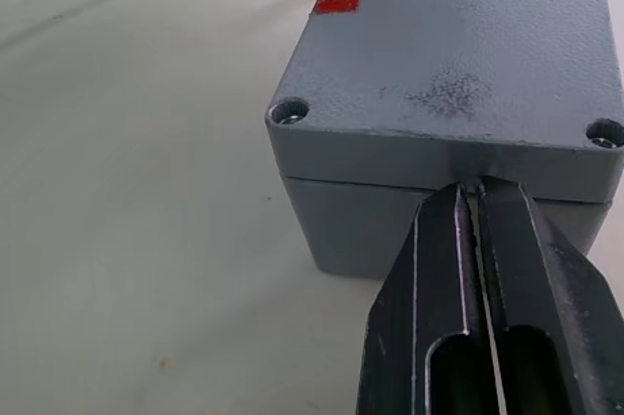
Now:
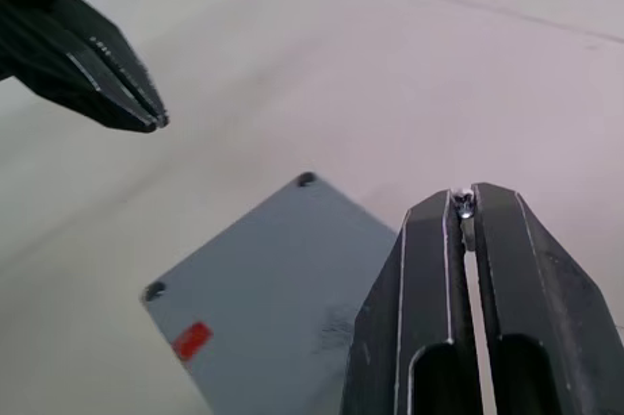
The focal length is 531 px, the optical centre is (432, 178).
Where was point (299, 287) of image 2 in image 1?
[552, 78]
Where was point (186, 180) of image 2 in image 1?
out of view
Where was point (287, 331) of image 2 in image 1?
[548, 127]
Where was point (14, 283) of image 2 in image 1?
[55, 41]
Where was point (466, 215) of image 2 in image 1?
on the gripper
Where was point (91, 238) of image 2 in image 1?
[157, 12]
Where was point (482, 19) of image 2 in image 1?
out of view
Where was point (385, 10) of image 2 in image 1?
out of view
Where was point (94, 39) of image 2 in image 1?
moved
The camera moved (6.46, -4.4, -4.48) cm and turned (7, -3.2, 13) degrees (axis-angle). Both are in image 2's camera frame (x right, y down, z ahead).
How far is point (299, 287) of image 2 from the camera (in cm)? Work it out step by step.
Same point in image 1: (552, 78)
Lens distortion: small
Corrected for the turn = (552, 78) rotated by (-7, 3.2, -13) degrees = (563, 115)
Disparity in x = 563 - 299 = 264 px
Pixels from centre = 563 - 432 = 131 px
Depth = (focal length · move right - pixels from centre · move ahead) / disparity = (531 · 6.46 - 131 · (-4.48)) / 264 = (3430.26 - (-586.88)) / 264 = 4017.14 / 264 = 15.2 cm
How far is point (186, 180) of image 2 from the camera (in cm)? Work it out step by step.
Same point in image 1: out of view, so can't triangulate
Estimated depth ≈ 27.8 cm
